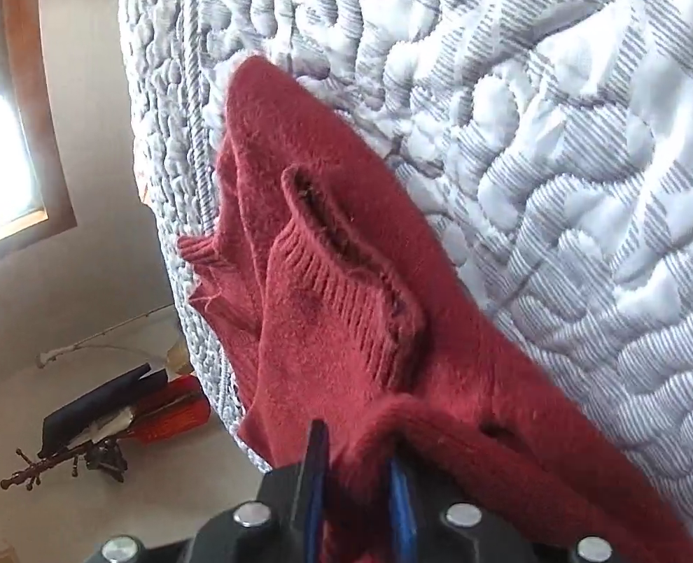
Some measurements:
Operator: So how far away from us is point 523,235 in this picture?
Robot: 12 cm.
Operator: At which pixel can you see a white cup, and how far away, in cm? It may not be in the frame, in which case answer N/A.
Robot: N/A
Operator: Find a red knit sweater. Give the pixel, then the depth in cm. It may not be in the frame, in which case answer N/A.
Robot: 352,262, 14 cm
